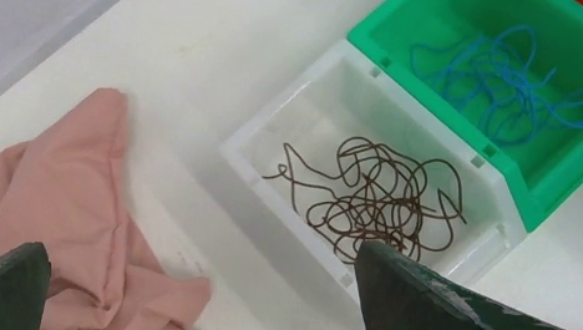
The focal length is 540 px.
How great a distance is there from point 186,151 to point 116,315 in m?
0.15

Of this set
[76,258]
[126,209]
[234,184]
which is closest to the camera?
[76,258]

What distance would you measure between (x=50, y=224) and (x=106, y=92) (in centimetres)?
11.7

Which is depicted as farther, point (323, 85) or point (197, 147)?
point (197, 147)

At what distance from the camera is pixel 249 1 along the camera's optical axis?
0.50m

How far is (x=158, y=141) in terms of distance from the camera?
0.46 metres

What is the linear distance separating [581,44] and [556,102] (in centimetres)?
5.8

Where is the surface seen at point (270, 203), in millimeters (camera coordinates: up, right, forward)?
(-26, -15, 362)

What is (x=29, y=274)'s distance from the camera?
12.3 cm

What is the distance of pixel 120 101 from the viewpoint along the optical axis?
1.417 feet

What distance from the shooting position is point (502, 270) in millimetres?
416

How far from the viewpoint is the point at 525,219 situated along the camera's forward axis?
0.39m

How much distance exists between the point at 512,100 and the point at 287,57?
182 mm

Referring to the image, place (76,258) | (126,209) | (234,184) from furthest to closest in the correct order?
(234,184), (126,209), (76,258)

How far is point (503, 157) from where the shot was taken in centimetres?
36.1

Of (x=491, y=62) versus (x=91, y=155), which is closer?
(x=91, y=155)

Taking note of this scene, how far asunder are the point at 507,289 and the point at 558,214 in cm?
6.8

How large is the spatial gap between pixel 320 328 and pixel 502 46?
0.26m

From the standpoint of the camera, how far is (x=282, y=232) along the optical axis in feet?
1.42

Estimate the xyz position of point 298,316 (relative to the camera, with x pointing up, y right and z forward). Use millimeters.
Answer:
(-116, 3, 413)

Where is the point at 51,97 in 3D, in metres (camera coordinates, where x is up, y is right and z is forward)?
(0.064, -0.226, 0.481)

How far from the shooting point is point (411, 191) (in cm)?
43.2

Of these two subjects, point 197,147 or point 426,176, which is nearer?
point 426,176
